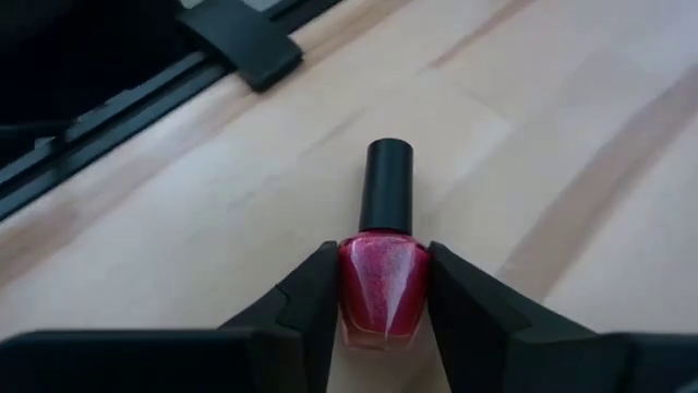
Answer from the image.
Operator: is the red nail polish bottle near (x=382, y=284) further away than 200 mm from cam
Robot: No.
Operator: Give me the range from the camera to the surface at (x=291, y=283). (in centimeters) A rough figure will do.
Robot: Around 8 cm.
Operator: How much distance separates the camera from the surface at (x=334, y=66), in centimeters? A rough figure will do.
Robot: Estimated at 13 cm.
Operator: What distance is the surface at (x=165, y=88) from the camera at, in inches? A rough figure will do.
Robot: It's about 5 in away.
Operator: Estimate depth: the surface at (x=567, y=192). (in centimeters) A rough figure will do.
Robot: 11 cm from the camera.
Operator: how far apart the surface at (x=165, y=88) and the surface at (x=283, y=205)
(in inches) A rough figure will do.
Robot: They're about 3 in apart.
